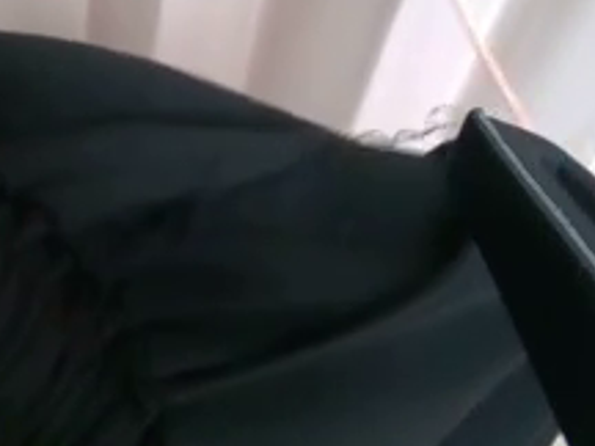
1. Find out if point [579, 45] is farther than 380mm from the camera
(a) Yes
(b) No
(a)
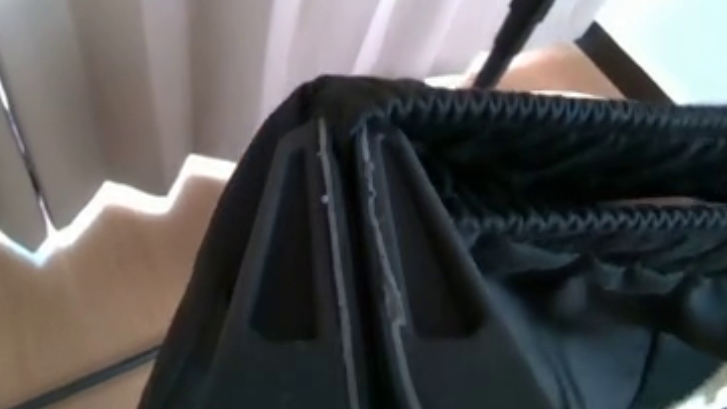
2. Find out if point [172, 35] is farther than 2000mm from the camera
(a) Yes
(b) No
(b)
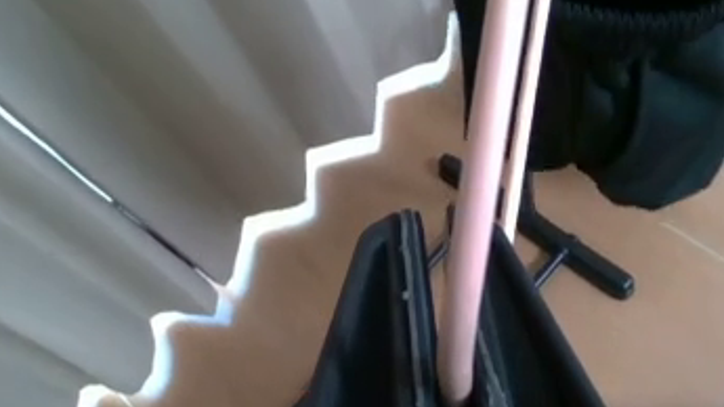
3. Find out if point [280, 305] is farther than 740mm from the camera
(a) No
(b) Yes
(b)
